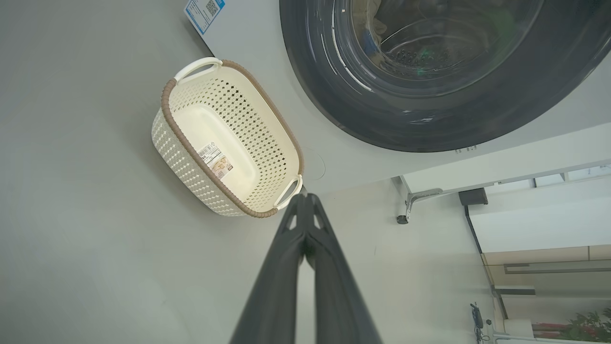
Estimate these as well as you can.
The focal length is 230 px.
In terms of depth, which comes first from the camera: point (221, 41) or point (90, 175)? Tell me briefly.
Point (90, 175), it seems.

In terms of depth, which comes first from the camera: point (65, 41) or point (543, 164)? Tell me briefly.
Point (65, 41), it seems.

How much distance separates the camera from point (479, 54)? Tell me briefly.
15.0 inches.

